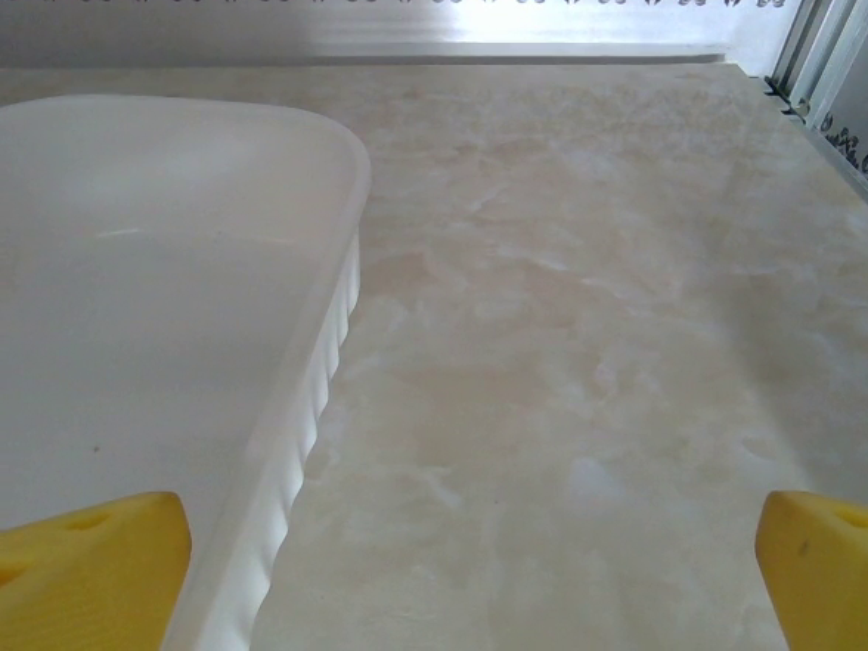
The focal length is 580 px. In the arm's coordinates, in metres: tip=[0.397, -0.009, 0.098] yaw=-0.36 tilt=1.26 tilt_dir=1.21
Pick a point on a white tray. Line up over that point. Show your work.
White tray: at (163, 312)
Spot straight below the gripper: below the picture
Gap right in the picture ≈ -0.124 m
Gap up in the picture ≈ 0.124 m
Picture right, in the arm's axes = (cos(yaw), sin(yaw)) = (cos(-0.36), sin(-0.36)) = (0.936, -0.352)
Picture up, in the arm's axes = (-sin(yaw), cos(yaw)) = (0.352, 0.936)
Move = gap right × picture right + gap up × picture up = -0.124 × (0.936, -0.352) + 0.124 × (0.352, 0.936) = (-0.072, 0.160) m
Target = tip + move = (0.397, -0.009) + (-0.072, 0.160) = (0.325, 0.151) m
Distance to move = √((-0.072)² + 0.160²) = 0.175 m
Lined up to begin with (within 0.02 m)? 0.175 ≥ 0.02, so no
